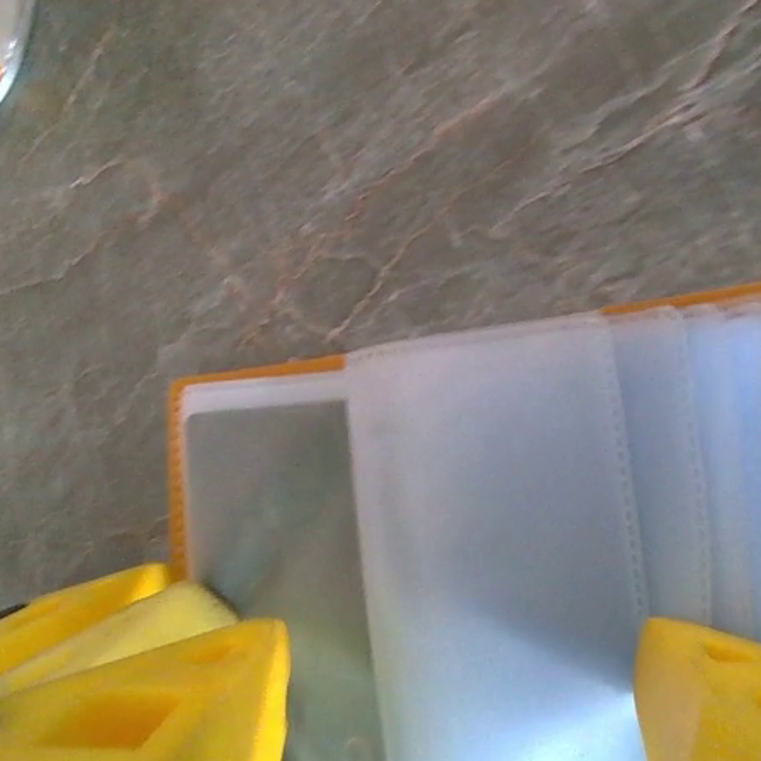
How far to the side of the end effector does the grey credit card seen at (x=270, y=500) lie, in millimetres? For the grey credit card seen at (x=270, y=500): 37 mm to the left.
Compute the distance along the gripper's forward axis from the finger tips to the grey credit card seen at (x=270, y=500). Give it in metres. Roughly 0.037 m ahead of the tips.
